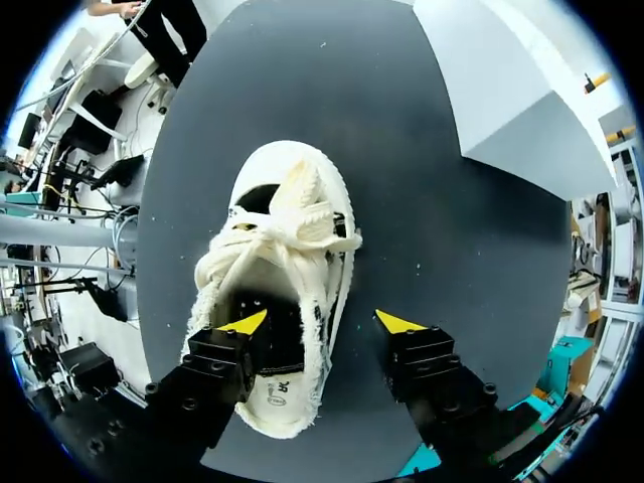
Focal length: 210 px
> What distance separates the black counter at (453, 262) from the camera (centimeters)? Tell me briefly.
The depth is 18.2 centimetres.
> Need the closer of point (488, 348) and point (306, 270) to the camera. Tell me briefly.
The closer one is point (306, 270).
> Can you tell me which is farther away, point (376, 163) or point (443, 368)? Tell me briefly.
Point (376, 163) sits farther back.
